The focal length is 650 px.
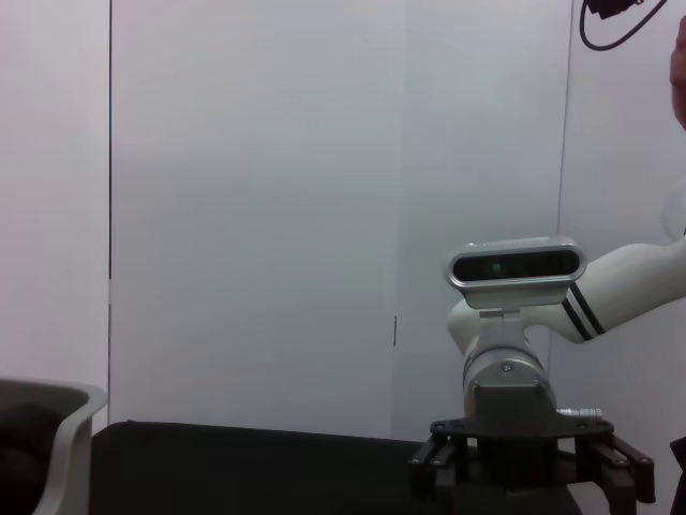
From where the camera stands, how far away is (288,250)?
84.3 cm

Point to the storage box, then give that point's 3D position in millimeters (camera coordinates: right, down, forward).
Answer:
(70, 430), at (-123, 79, 306)

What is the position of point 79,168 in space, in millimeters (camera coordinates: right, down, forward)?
(-302, -108, 777)

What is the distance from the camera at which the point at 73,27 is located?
75.0 cm

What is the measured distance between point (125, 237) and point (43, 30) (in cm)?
26.4

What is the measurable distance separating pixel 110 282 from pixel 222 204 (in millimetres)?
176

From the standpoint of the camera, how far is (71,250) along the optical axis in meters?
0.768

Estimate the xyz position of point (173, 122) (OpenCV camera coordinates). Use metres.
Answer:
(-0.208, -0.176, 0.837)

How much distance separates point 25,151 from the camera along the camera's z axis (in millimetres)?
685

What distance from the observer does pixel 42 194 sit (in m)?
0.714

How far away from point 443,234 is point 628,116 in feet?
0.881

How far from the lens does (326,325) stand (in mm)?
849

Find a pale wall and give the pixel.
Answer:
(269,215)

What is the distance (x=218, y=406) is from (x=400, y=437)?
24.3 centimetres

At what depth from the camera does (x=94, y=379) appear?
83.1cm

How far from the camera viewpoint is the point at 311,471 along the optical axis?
30.62 inches
